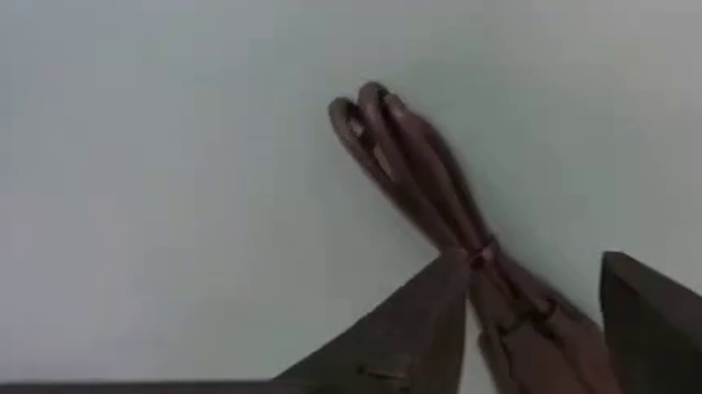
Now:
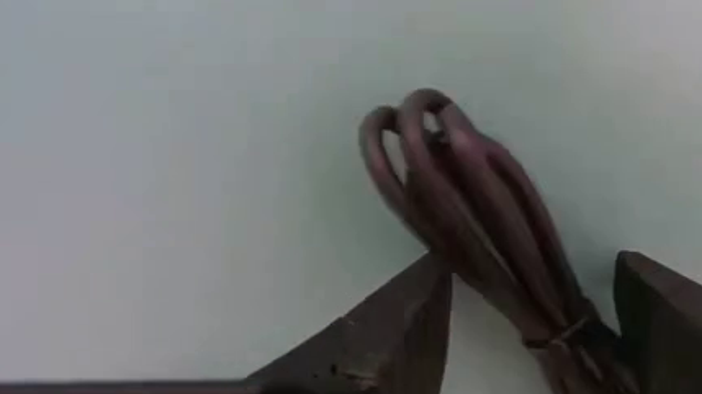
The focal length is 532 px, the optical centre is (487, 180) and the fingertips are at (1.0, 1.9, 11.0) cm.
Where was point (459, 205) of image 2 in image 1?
[400, 161]
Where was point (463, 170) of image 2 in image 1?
[399, 131]
